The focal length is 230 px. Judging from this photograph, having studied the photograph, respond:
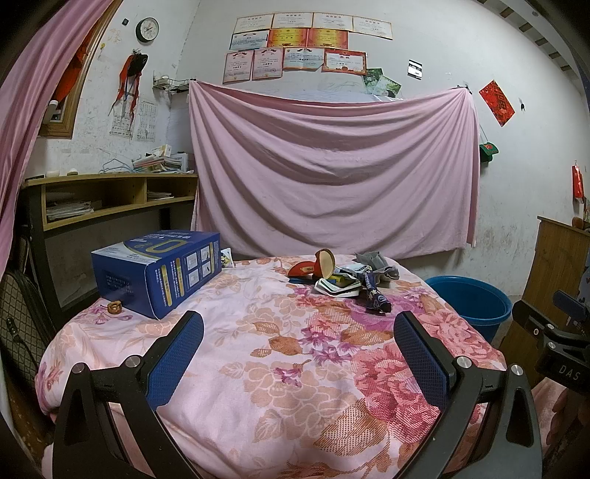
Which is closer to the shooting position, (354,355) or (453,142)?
(354,355)

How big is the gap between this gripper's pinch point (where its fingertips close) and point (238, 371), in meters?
0.090

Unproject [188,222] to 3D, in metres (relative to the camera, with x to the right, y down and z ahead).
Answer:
(-0.715, -0.173, 1.379)

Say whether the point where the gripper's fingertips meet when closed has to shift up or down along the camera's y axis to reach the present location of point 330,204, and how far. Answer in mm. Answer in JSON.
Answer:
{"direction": "up", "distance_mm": 275}

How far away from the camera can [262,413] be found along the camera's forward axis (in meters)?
0.128

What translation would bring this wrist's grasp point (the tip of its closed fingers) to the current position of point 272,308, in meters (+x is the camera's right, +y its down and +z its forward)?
(-0.030, 0.042, 0.152)

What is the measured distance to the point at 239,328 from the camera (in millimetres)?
235

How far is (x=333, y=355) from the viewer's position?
20.0 cm

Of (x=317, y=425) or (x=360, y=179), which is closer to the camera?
(x=317, y=425)

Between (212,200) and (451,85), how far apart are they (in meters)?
1.776

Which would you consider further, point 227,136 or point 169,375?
point 227,136

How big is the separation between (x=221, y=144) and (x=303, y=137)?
1.523 feet

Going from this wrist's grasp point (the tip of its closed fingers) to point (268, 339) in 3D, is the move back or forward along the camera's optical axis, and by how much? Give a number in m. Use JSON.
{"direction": "forward", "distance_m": 0.092}

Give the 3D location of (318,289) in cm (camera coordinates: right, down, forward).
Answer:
(3.3, 6.2, 33.5)

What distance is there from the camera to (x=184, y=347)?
8.5cm

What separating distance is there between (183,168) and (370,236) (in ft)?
3.860

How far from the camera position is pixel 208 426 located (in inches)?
4.42

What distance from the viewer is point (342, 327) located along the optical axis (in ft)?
0.800

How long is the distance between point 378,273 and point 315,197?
3.025ft

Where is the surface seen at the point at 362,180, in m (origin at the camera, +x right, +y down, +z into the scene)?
(0.369, -0.380, 1.188)

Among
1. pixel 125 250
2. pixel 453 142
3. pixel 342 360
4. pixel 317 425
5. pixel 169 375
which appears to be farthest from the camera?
pixel 453 142

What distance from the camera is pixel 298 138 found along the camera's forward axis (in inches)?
45.52

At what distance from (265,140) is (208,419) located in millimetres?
1273

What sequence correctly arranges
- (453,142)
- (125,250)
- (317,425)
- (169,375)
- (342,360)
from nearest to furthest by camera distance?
(169,375) < (317,425) < (342,360) < (125,250) < (453,142)

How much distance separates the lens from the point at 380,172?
45.88 inches

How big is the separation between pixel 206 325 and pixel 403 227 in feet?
3.975

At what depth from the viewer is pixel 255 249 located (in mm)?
1252
